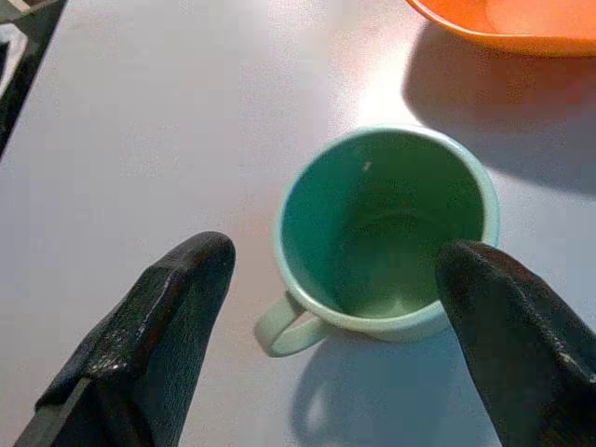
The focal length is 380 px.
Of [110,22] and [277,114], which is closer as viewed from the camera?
[277,114]

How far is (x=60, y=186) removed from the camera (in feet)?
1.22

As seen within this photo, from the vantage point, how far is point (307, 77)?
0.30 meters

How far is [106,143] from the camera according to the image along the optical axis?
367 millimetres

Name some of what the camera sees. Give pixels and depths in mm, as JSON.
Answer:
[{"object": "mug", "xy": [390, 232], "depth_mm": 212}]

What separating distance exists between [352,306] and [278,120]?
15.9 centimetres

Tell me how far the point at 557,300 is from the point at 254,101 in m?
0.28

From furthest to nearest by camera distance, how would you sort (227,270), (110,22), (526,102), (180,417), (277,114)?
(110,22) → (277,114) → (526,102) → (227,270) → (180,417)

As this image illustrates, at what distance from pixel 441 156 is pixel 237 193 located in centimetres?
16.5

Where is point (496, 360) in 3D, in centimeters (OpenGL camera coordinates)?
(3.9, -2.7, -7.6)

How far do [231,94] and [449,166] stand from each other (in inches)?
8.92

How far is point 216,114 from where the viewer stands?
1.055 ft

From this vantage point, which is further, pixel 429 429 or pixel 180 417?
pixel 429 429

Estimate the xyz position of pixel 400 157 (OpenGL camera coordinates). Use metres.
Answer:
(0.044, 0.030, -0.167)

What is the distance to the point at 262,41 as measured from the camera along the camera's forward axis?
335 millimetres

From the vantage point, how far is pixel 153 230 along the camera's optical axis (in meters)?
0.30

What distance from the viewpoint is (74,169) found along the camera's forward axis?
0.37 meters

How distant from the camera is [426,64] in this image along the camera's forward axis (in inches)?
10.28
